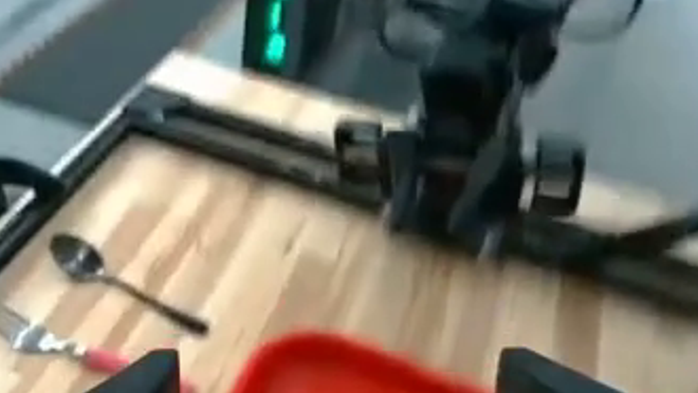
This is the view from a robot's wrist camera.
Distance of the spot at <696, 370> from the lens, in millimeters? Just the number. 670
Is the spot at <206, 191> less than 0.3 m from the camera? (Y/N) N
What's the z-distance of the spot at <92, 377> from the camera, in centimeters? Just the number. 54.3
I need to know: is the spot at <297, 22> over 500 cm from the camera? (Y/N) N
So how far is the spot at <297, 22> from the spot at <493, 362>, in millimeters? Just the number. 1598
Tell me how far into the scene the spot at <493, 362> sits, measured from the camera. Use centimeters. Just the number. 63.4
